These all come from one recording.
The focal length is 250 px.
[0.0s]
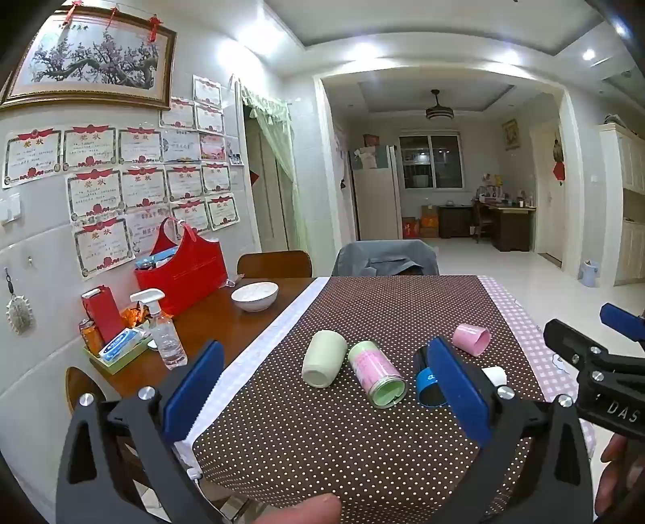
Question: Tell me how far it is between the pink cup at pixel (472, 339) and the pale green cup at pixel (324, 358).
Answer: Around 30.7 cm.

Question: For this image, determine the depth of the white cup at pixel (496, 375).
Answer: I'd say 31.7 cm.

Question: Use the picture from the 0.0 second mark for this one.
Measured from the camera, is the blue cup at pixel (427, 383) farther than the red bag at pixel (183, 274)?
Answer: No.

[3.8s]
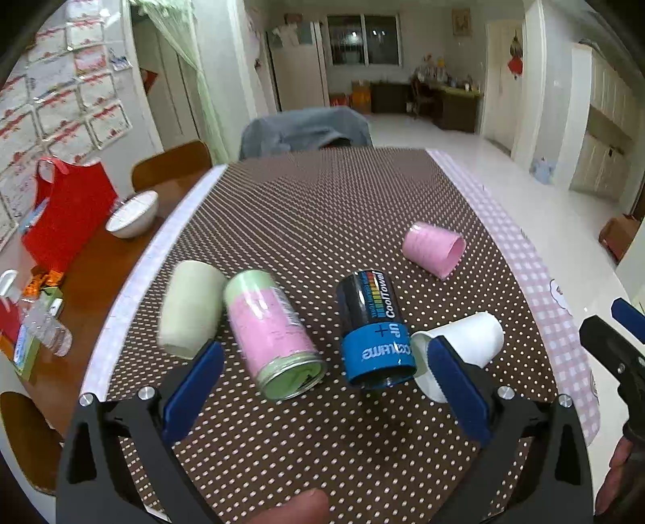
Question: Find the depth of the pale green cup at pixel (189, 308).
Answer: Roughly 24.4 cm.

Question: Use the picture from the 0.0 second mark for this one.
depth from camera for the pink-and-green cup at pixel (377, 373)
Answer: Roughly 38.0 cm from the viewpoint.

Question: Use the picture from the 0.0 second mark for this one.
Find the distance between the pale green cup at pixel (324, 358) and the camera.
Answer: It's 44.1 cm away.

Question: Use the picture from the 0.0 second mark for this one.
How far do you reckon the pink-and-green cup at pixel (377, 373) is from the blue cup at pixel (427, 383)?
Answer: Approximately 8.7 cm.

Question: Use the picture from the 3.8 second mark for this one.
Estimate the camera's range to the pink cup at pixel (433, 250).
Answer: The camera is 28.9 cm from the pink cup at pixel (433, 250).

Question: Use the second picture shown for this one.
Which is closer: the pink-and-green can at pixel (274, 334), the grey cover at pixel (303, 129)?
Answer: the pink-and-green can

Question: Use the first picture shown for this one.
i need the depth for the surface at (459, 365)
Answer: That's 8.2 cm.

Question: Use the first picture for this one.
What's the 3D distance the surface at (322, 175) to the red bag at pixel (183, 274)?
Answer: I get 196.2 cm.

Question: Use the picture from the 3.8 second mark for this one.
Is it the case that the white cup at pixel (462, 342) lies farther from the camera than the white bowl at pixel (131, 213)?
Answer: No.

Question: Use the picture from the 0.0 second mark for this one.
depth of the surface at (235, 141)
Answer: The camera is 149.4 cm from the surface at (235, 141).

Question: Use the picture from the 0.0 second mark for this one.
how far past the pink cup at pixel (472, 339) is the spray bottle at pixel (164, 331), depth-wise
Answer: by 6.6 cm

